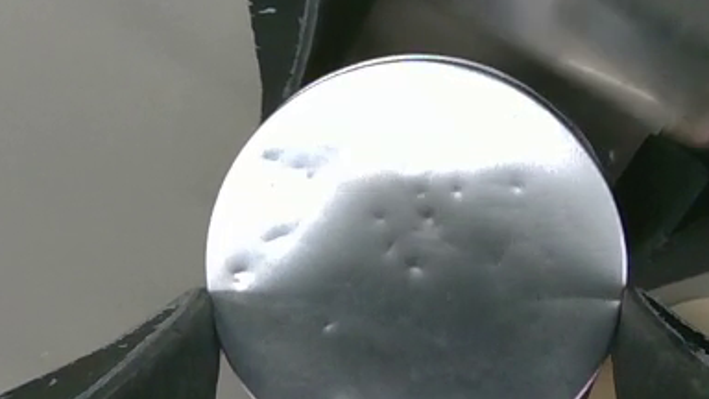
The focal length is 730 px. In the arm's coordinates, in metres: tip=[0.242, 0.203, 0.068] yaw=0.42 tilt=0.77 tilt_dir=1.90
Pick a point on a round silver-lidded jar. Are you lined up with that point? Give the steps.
Round silver-lidded jar: pixel (416, 263)
Going straight down, the gripper lands at: (421, 311)
Error right in the image ≈ -0.002 m
Error up in the image ≈ 0.012 m
Image right, in the arm's axes = (cos(yaw), sin(yaw)) = (cos(0.42), sin(0.42)) = (0.913, 0.408)
Image up, in the arm's axes = (-sin(yaw), cos(yaw)) = (-0.408, 0.913)
Move = error right × image right + error up × image up = -0.002 × (0.913, 0.408) + 0.012 × (-0.408, 0.913) = (-0.007, 0.010) m
New position = tip + move = (0.242, 0.203) + (-0.007, 0.010) = (0.235, 0.213) m
Distance to move = √((-0.007)² + 0.010²) = 0.012 m
Lined up (within 0.02 m)? 0.012 < 0.02, so yes
